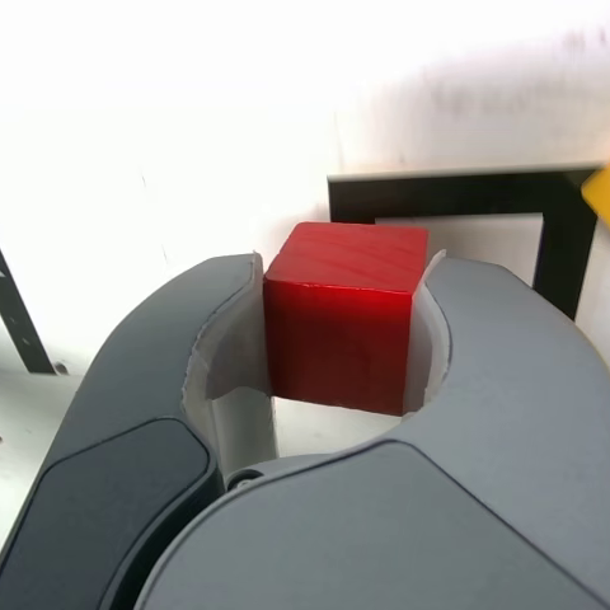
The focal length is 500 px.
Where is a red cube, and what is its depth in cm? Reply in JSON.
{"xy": [339, 286], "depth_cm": 11.3}
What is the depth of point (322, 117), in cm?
18.3
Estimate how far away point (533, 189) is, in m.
0.179
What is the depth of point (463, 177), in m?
0.182
